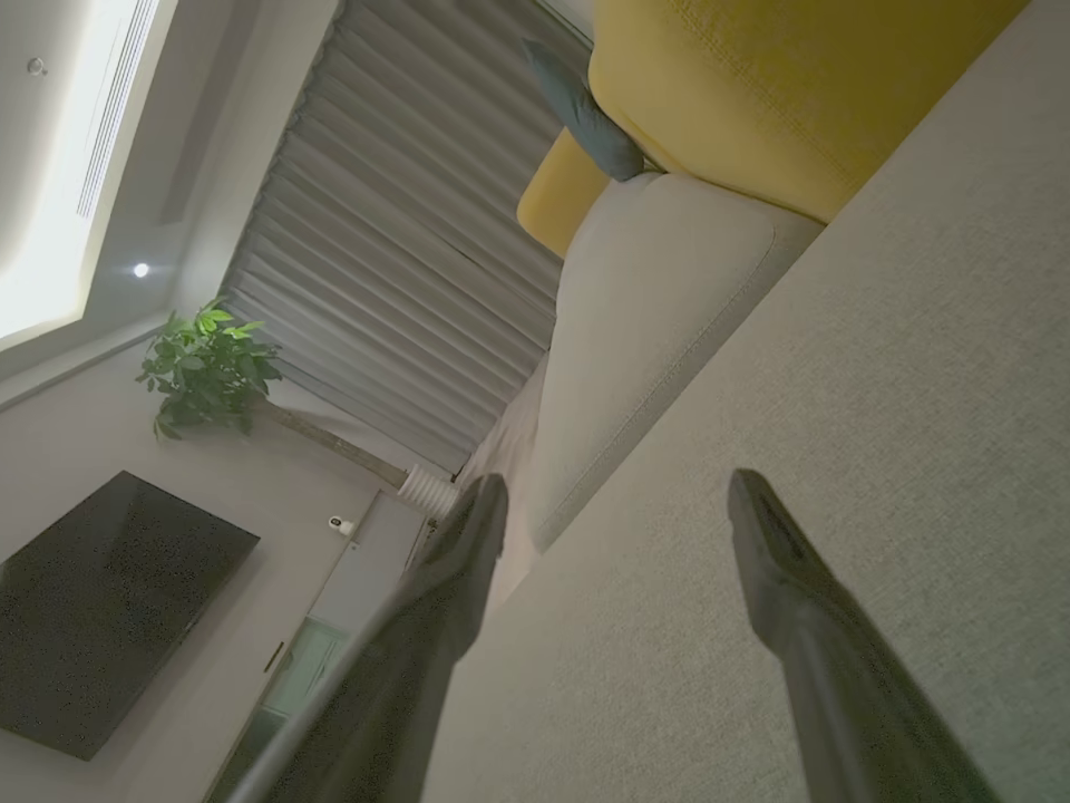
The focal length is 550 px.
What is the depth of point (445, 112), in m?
3.337
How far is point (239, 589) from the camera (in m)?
2.723
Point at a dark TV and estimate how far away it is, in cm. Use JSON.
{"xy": [47, 648], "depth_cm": 199.3}
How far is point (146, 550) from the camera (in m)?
2.492
